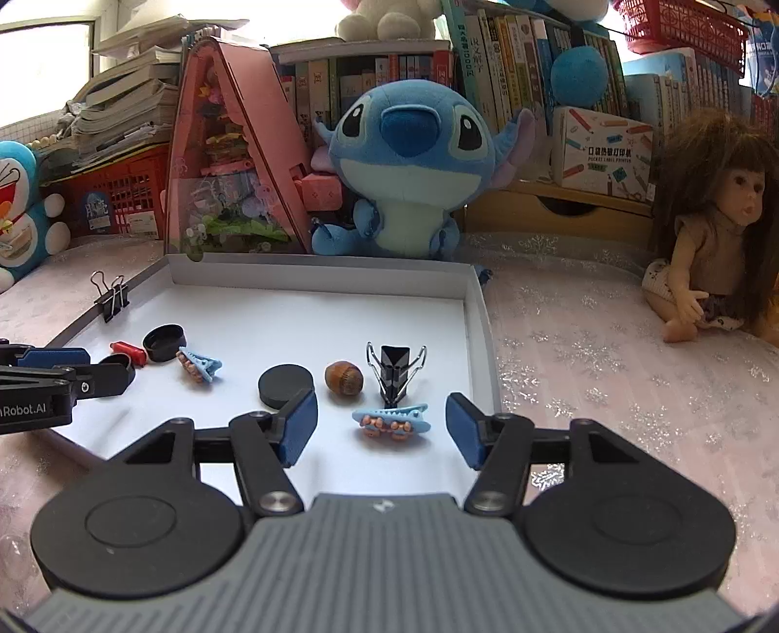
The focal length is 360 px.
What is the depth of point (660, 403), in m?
0.189
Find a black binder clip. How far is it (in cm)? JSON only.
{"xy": [396, 373], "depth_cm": 18.4}
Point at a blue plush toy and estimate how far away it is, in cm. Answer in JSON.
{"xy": [409, 161], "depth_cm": 26.8}
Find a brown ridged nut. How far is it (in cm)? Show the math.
Pixel: (343, 376)
Opposite edges: (324, 379), (363, 379)
Size in pixels = 363 - 324 = 39 px
Physical size ≈ 2.2 cm
Depth = focal length × physical size / size in pixels = 360 × 2.2 / 39 = 20.3 cm
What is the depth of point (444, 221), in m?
0.310
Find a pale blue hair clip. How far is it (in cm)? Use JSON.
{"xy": [392, 420], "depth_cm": 17.3}
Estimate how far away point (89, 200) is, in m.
0.437
